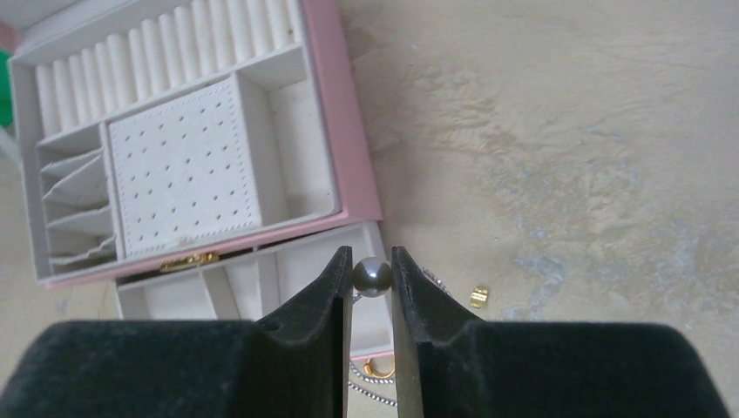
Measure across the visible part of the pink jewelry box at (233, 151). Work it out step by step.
Real size: about 24.1 cm
Edge pixels: (23, 173), (364, 138)
Apparent size = sqrt((364 - 23)^2 + (173 - 138)^2) = 343 px
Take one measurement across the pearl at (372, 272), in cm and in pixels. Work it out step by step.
Real size: about 1.3 cm
Edge pixels: (372, 257), (372, 297)
Apparent size = 297 - 257 = 40 px
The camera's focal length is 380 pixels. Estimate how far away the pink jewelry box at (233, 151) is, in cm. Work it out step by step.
Distance = focal length * real size / apparent size = 380 * 24.1 / 343 = 26.7 cm
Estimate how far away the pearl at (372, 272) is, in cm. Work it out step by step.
Distance = focal length * real size / apparent size = 380 * 1.3 / 40 = 12.3 cm
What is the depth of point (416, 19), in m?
0.28
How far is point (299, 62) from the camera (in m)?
0.23
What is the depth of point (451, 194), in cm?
26.6
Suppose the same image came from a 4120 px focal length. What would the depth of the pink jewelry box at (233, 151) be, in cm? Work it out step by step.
Distance = focal length * real size / apparent size = 4120 * 24.1 / 343 = 289.5 cm
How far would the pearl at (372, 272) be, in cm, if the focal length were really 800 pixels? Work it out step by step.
Distance = focal length * real size / apparent size = 800 * 1.3 / 40 = 26.0 cm
